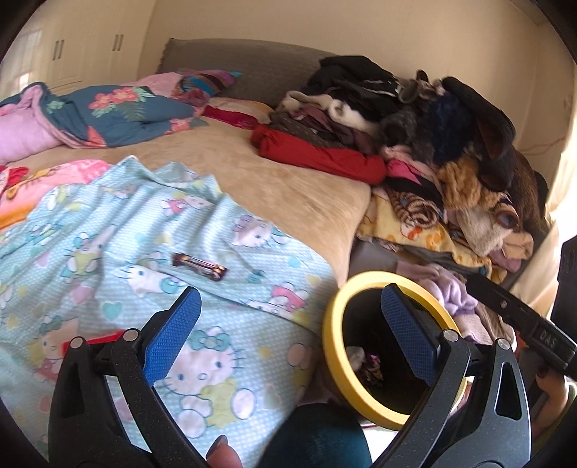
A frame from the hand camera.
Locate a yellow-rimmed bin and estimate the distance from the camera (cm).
(x=334, y=324), 24.5 centimeters
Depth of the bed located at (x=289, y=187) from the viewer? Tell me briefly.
The range from the camera to the bed located at (x=289, y=187) is 61.9 centimeters.
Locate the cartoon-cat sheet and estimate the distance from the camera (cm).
(x=108, y=238), 26.5 centimeters
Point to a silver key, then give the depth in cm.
This photo doesn't show any silver key.
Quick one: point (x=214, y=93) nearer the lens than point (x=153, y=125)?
no
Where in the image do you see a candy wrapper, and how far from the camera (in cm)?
(x=199, y=266), 29.1 centimeters
